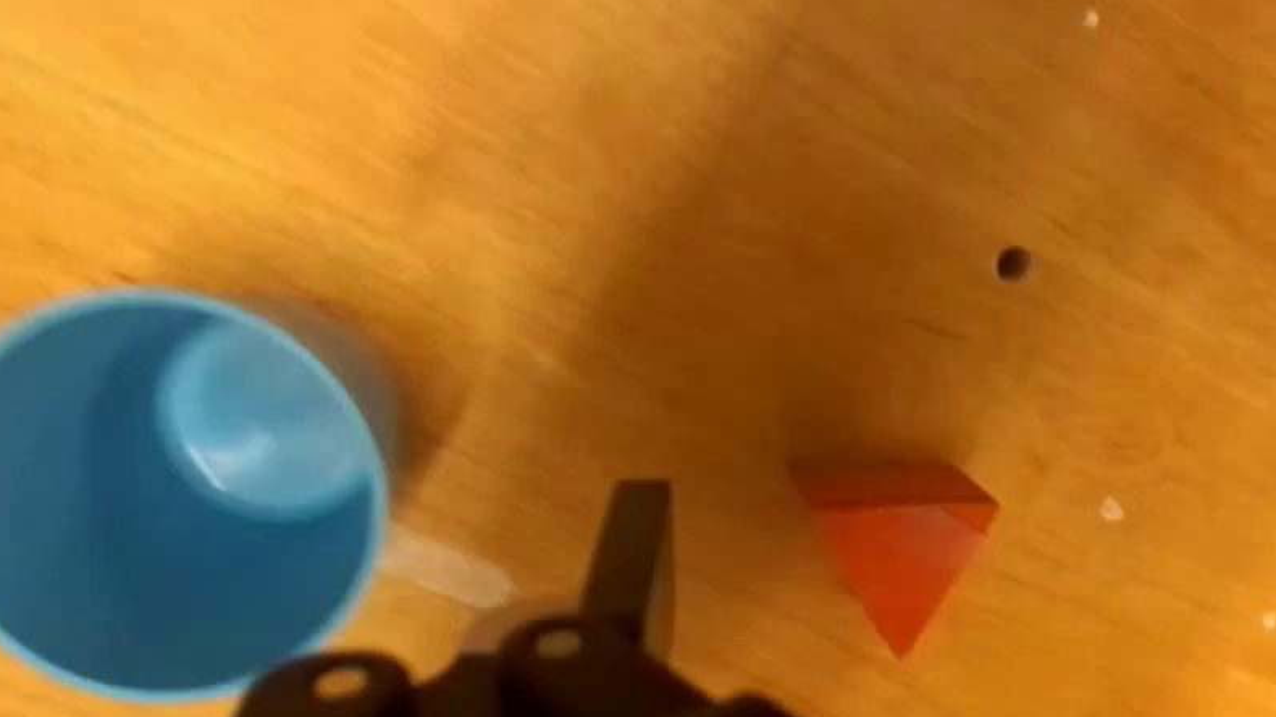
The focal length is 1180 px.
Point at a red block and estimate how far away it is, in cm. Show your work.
Pixel: (903, 556)
Endpoints: (841, 567), (986, 492)
Apparent size = √((986 − 841)² + (567 − 492)²) = 163 px
Real size ≈ 3.9 cm
Depth = focal length × real size / apparent size = 1180 × 3.9 / 163 = 28.2 cm
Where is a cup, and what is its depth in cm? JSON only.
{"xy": [113, 556], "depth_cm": 23.3}
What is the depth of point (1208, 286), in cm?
32.1
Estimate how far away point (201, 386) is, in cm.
26.8
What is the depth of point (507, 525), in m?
0.306
